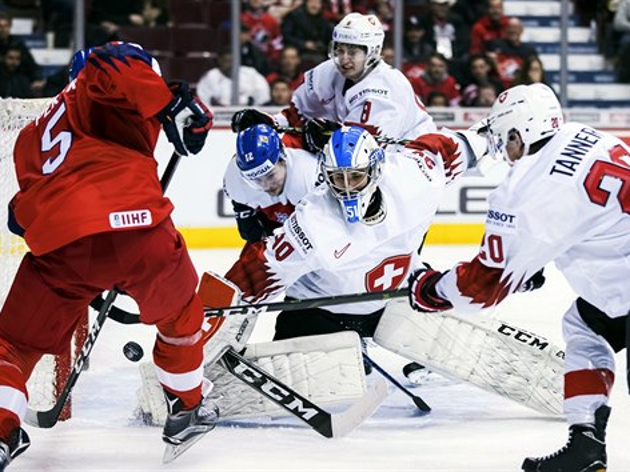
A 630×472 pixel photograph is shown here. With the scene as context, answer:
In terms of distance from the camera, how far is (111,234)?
6609 mm

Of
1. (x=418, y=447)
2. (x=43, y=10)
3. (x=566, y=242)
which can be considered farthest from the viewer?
(x=43, y=10)

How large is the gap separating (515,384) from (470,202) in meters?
6.87

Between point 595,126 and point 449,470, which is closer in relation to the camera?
point 449,470

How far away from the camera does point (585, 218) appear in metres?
6.32

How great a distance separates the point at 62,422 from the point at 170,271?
167cm

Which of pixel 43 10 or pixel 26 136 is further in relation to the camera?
pixel 43 10

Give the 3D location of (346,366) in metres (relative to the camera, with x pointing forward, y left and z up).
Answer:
(8.13, -0.09, -0.35)

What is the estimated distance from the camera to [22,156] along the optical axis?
682cm

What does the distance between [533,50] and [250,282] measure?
8245 mm

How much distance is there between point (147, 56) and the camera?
665cm

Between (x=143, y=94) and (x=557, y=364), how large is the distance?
7.67 ft

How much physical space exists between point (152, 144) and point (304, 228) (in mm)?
824

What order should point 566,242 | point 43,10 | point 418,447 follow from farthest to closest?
point 43,10, point 418,447, point 566,242

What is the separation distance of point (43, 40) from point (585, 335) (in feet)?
26.0

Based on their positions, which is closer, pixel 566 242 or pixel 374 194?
pixel 566 242

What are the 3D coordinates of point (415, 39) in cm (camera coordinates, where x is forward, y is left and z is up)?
(1551, -52, 102)

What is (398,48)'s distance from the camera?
1531cm

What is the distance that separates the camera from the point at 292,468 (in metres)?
7.36

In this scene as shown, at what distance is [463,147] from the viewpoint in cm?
889

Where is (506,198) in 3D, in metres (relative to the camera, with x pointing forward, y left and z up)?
(6.37, -0.41, 0.08)

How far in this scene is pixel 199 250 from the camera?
47.6ft

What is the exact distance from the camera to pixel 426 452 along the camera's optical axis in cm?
771
